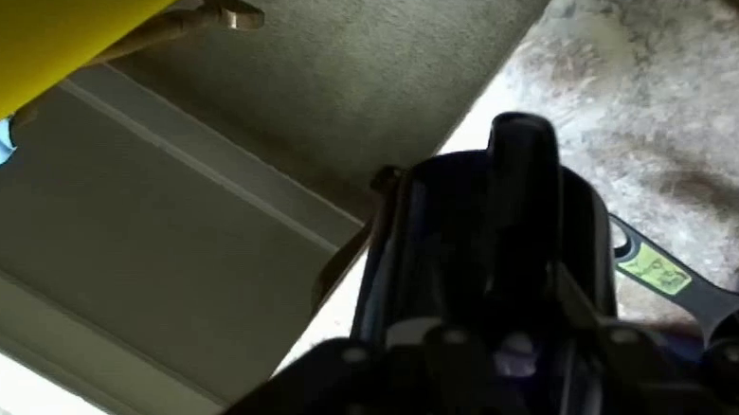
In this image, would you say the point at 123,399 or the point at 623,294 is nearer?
the point at 623,294

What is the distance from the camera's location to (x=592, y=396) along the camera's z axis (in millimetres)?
119

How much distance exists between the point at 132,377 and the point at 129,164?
0.355 m

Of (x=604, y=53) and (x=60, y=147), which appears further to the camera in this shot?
(x=60, y=147)

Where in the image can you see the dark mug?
(411, 241)

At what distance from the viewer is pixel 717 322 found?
30.3 centimetres

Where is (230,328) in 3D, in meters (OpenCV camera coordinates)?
(-0.190, 0.166, 0.947)

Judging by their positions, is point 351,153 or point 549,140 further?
point 351,153

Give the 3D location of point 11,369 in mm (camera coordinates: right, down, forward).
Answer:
(-391, 177, 756)

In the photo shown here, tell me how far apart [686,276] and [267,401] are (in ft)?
0.788

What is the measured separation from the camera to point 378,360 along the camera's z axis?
0.118 meters

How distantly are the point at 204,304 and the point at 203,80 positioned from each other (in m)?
0.365

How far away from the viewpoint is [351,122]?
3.452 feet

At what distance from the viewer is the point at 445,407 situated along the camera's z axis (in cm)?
10.0

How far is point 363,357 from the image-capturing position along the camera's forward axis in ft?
0.384

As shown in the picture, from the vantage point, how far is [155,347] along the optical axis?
0.878 metres

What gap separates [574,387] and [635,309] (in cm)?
25.4

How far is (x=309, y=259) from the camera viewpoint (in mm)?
1092
